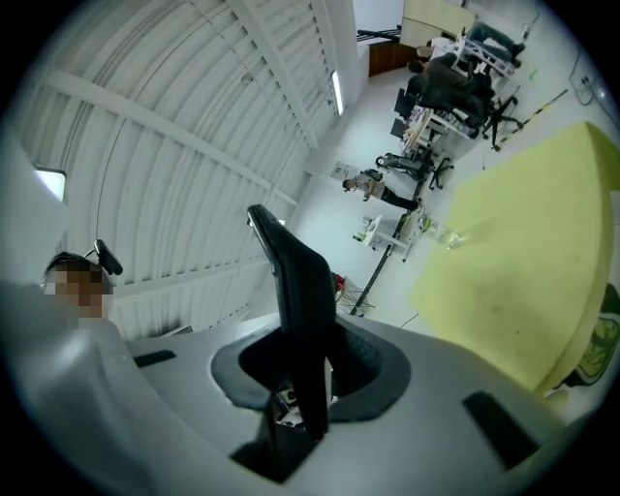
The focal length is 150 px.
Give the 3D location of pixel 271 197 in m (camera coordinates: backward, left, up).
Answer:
(-3.460, 0.982, 1.240)

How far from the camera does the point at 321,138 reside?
13.191 ft

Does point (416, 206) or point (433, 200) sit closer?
point (433, 200)

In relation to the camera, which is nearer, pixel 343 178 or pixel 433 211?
pixel 433 211

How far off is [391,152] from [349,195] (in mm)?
1852

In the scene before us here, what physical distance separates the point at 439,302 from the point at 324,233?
3.941 meters

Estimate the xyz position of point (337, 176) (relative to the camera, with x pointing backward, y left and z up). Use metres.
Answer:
(-3.918, -0.762, 2.016)

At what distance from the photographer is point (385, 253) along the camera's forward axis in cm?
383.2

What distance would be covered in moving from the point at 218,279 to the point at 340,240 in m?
3.392

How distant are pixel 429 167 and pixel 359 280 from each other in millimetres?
3356

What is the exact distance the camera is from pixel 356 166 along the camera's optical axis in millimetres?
3821

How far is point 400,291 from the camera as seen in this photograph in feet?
8.143

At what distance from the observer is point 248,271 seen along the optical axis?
418.8 centimetres

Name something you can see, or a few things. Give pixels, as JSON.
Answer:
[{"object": "yellow-green table", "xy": [528, 281]}]

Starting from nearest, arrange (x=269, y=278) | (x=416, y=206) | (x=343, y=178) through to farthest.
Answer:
(x=416, y=206) → (x=343, y=178) → (x=269, y=278)

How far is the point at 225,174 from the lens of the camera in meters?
1.998

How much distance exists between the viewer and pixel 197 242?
2.105 metres

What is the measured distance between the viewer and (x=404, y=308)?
2.104 m
